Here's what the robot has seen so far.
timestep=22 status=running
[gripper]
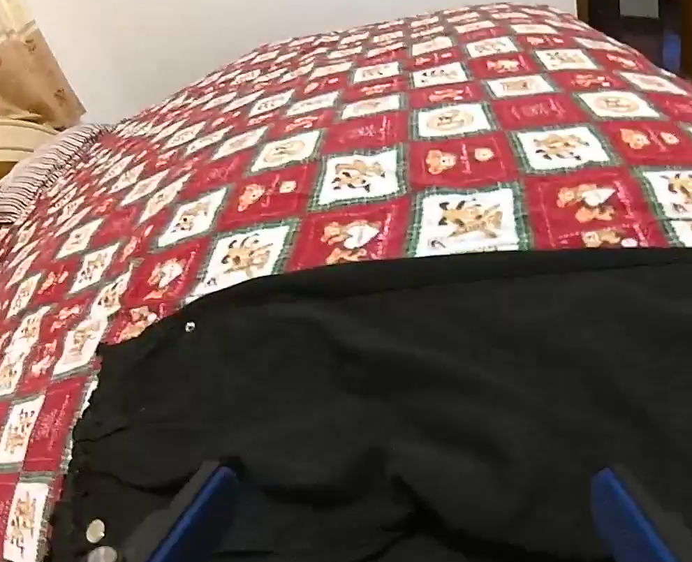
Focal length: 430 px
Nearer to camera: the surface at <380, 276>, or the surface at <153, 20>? The surface at <380, 276>.
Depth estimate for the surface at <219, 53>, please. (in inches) ~67.5 inches.
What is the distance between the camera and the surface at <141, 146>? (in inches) ~34.8 inches.
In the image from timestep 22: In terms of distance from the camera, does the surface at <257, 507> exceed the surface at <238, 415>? No.
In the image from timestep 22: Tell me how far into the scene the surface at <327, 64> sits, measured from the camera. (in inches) ~32.4 inches.
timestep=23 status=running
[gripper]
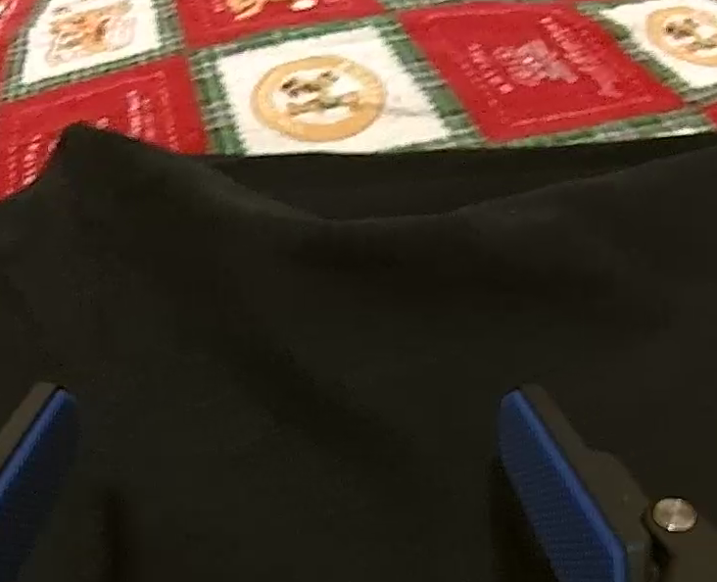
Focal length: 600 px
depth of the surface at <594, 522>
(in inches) ~3.0 inches.
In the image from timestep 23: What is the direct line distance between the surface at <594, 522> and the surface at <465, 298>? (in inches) ~3.6 inches.
